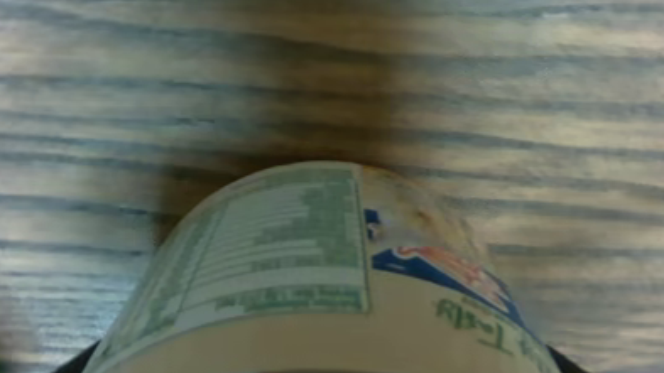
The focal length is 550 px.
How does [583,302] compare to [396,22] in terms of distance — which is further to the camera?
[583,302]

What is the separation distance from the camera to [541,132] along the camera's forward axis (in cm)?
10.2

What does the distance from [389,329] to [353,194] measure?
3.3 centimetres

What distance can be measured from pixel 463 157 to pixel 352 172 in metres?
0.022

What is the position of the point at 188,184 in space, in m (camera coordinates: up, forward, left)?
(0.000, 0.103, 0.027)

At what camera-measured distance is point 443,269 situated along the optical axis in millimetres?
75

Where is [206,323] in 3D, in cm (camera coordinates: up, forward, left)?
(-1.6, 6.3, 1.4)

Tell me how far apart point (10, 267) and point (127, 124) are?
0.039 meters

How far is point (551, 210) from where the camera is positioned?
0.108 metres

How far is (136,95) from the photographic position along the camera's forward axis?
9.7 centimetres

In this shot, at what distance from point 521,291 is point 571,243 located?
1.4 centimetres

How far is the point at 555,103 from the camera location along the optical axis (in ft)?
0.329

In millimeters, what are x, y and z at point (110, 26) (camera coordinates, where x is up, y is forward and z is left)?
(27, 92, 38)

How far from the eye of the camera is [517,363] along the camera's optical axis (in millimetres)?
64

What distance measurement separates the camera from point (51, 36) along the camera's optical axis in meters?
0.092

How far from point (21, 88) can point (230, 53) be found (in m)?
0.038

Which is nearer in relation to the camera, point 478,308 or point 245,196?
point 478,308

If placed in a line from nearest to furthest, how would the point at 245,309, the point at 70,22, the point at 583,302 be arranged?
the point at 245,309 < the point at 70,22 < the point at 583,302

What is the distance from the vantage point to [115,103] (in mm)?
97

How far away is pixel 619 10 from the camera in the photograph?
3.74 inches

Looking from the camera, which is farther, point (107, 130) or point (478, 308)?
point (107, 130)

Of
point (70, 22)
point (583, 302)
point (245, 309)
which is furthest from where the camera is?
point (583, 302)
